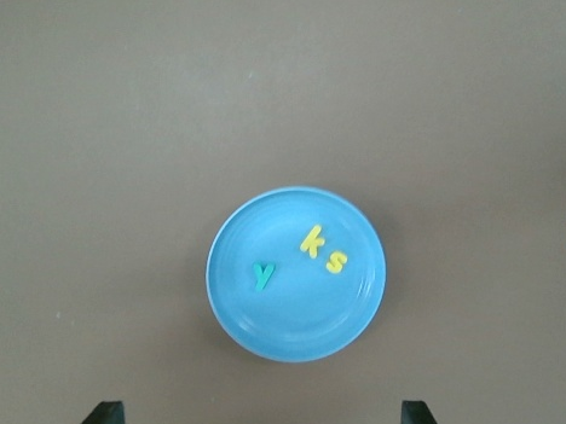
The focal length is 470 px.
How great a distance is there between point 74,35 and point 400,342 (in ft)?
1.62

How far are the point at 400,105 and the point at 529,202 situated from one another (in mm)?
191

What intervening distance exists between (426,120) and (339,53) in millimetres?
121

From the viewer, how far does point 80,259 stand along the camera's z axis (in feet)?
1.71

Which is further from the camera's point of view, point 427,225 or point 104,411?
point 427,225

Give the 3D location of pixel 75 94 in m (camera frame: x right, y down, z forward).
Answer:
(-0.217, -0.123, 0.501)

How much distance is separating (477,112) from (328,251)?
9.02 inches

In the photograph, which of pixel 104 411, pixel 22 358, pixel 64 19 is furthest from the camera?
pixel 22 358

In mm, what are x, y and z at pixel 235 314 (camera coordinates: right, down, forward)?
(-53, 116, 522)

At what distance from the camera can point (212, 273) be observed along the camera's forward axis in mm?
509

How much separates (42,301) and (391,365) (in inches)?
16.14

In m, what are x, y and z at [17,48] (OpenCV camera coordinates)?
(-0.273, -0.167, 0.493)

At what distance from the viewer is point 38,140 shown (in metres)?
0.50

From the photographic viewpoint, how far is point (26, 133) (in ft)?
1.65

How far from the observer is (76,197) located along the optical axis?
0.51 m

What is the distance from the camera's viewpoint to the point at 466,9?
1.681 feet

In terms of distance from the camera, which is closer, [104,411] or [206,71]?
[104,411]

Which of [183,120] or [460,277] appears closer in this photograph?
[183,120]

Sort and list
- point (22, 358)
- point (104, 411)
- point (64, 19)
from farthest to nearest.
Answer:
point (22, 358) > point (64, 19) > point (104, 411)

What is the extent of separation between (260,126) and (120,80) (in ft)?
0.51

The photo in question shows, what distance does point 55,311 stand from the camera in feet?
1.72

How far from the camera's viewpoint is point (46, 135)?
504 mm

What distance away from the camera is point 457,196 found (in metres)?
0.54
